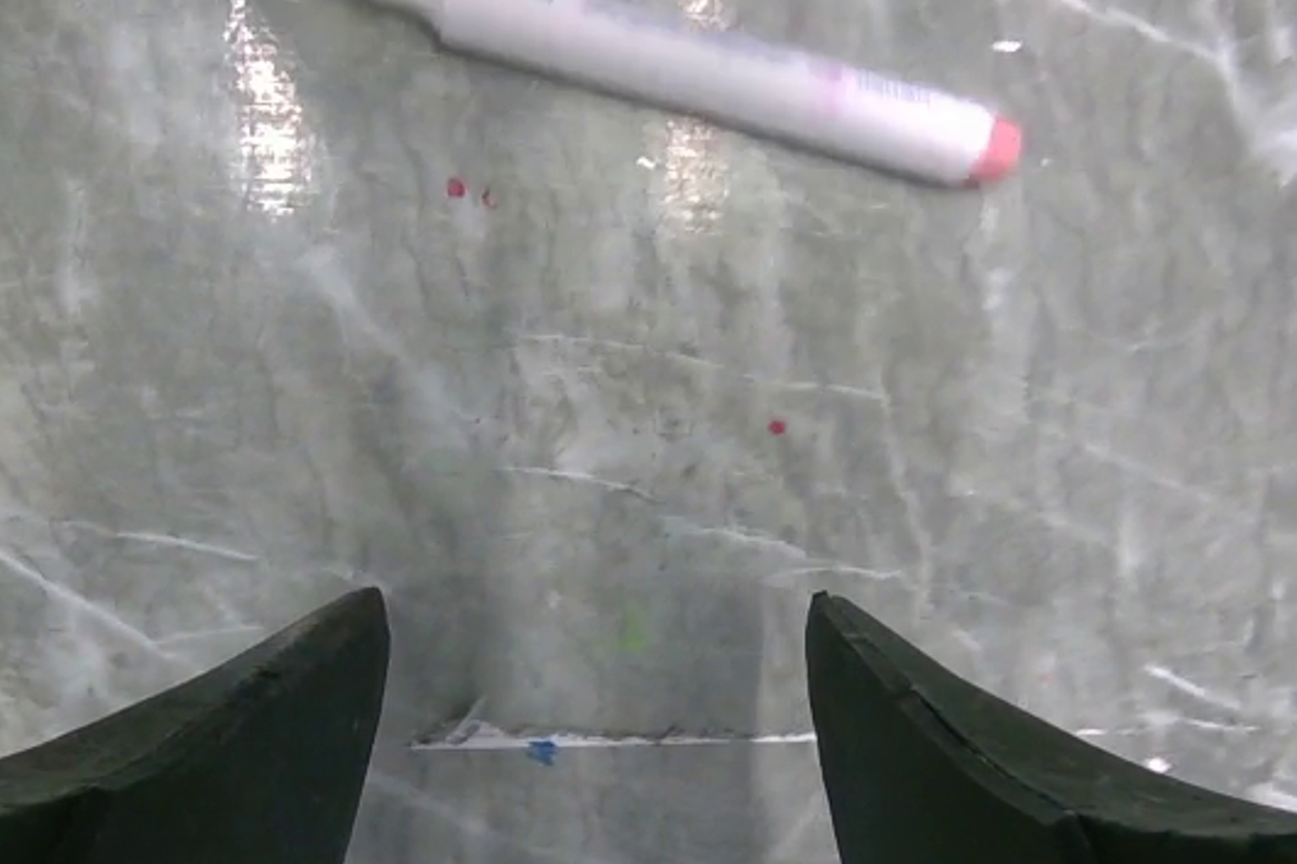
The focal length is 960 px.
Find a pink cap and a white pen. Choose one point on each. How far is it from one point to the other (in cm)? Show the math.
Pink cap: pixel (1002, 157), depth ≈ 16.2 cm
White pen: pixel (490, 11), depth ≈ 14.8 cm
Gap across the image ≈ 8.7 cm
Depth gap = 16.2 - 14.8 = 1.4 cm
Total distance = sqrt(gap across the image^2 + depth gap^2) = sqrt(8.7^2 + 1.4^2) = 8.8 cm
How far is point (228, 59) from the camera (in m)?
0.146
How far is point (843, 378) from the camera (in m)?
0.168
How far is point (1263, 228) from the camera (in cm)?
17.0
